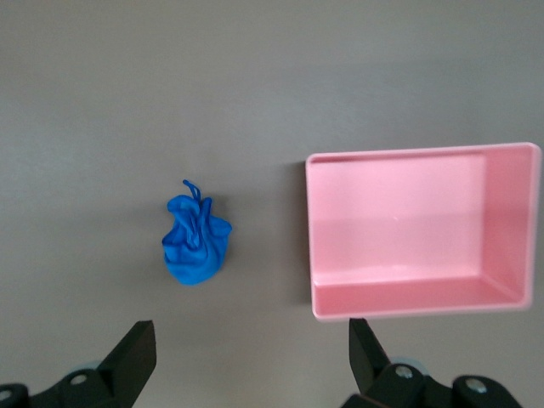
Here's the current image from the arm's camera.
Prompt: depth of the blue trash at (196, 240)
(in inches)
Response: About 20.3 inches.

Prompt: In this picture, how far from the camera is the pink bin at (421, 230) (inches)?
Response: The depth is 22.1 inches.

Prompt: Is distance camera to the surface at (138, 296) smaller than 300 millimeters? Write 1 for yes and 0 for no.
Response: 0

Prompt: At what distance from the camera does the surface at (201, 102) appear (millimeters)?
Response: It's about 526 millimeters away.

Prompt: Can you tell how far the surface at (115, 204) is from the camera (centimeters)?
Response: About 55.4 centimeters from the camera.

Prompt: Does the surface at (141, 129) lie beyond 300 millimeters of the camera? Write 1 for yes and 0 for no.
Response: 1

